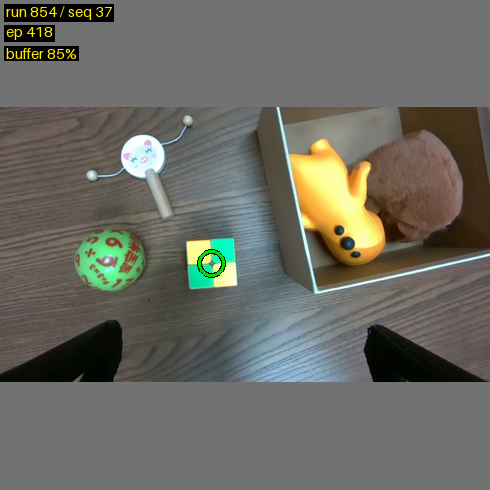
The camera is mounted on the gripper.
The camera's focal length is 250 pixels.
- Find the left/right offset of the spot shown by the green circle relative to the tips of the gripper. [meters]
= 0.034 to the left
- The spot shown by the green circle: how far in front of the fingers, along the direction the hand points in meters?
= 0.149
